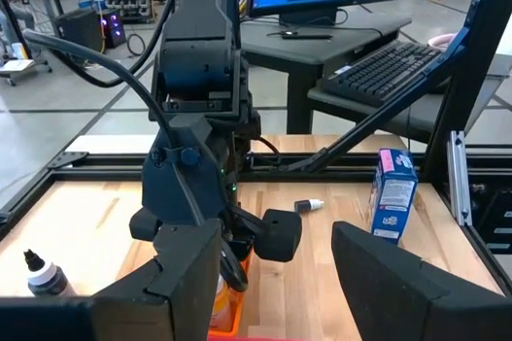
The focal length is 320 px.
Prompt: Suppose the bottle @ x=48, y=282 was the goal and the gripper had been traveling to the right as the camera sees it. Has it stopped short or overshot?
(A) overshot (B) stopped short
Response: A

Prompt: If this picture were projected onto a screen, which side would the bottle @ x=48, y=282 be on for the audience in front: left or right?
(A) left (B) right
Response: A

